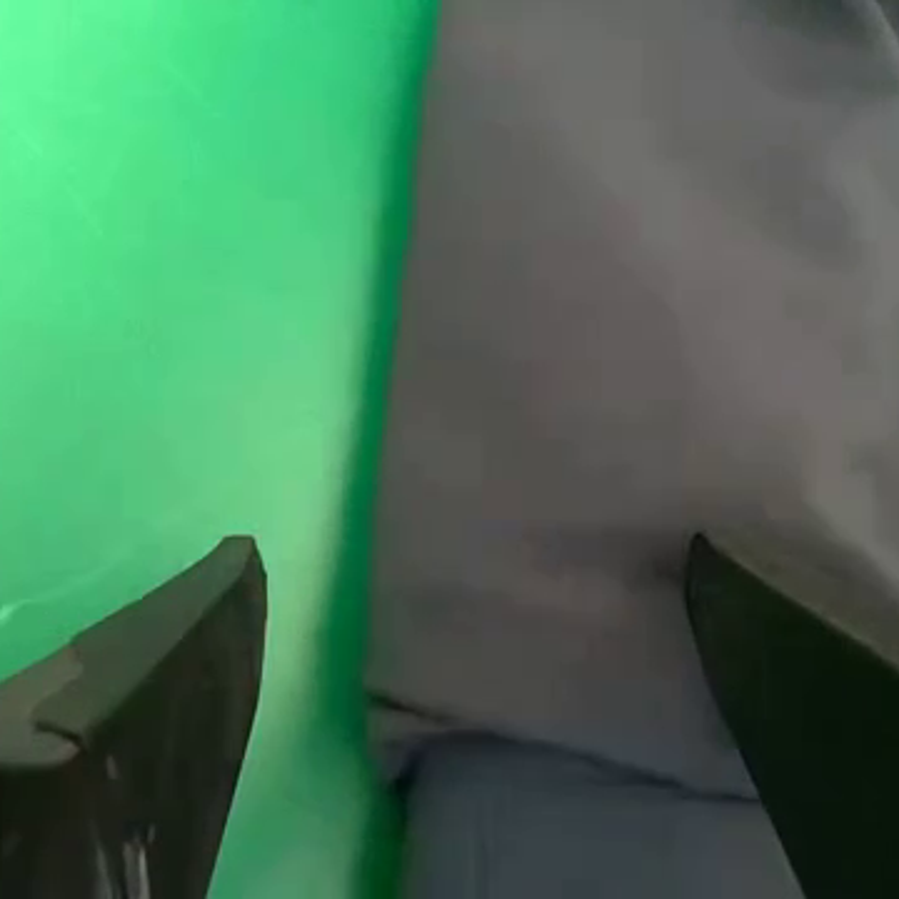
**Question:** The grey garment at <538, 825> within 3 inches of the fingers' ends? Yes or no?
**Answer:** Yes

